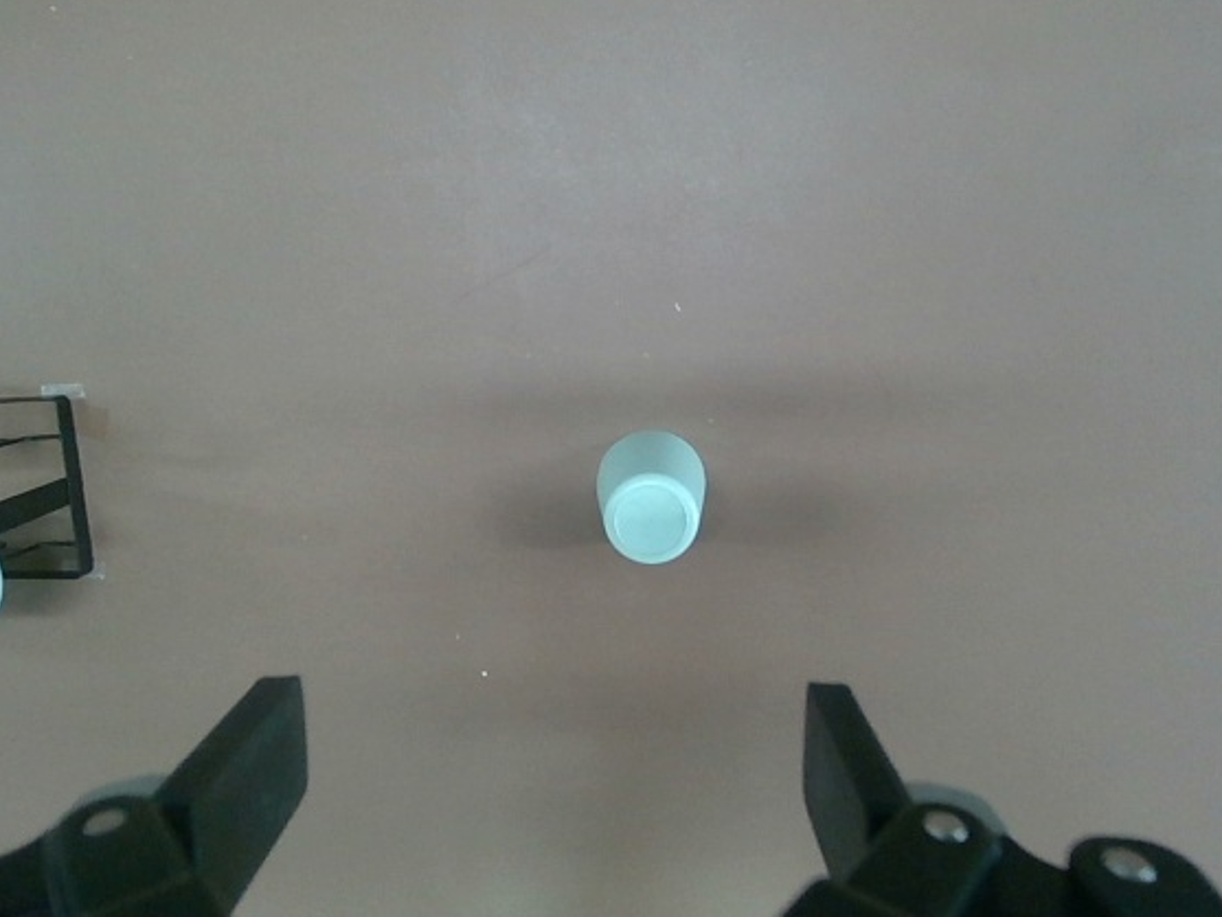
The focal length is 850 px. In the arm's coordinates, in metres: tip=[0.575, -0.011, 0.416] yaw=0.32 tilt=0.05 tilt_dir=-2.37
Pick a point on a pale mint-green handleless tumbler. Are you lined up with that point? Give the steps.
Pale mint-green handleless tumbler: at (650, 483)
Spot straight below the gripper: (622, 398)
Error right in the image ~ 0.019 m
Error up in the image ~ -0.039 m
Image right, in the arm's axes = (cos(yaw), sin(yaw)) = (cos(0.32), sin(0.32)) = (0.949, 0.315)
Image up, in the arm's axes = (-sin(yaw), cos(yaw)) = (-0.315, 0.949)
Move = error right * image right + error up * image up = 0.019 * (0.949, 0.315) + (-0.039) * (-0.315, 0.949) = (0.030, -0.031) m
New position = tip + move = (0.575, -0.011) + (0.030, -0.031) = (0.605, -0.042) m
Length of the move = sqrt(0.030**2 + (-0.031)**2) = 0.043 m
Lined up (within 0.02 m)? 0.043 >= 0.02, so no
